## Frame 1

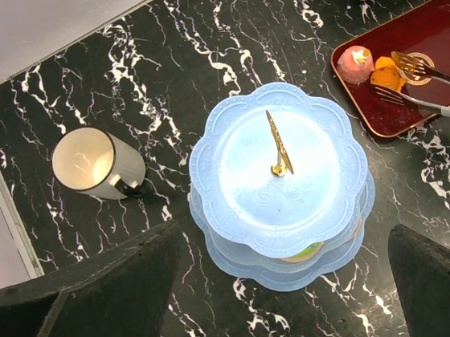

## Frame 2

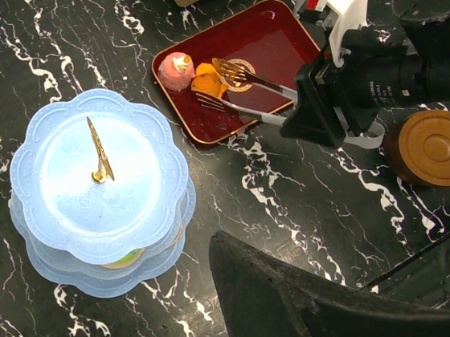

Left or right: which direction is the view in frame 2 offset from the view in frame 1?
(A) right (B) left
A
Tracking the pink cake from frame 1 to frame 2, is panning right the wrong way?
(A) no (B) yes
B
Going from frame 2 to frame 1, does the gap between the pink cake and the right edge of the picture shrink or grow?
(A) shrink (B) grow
A
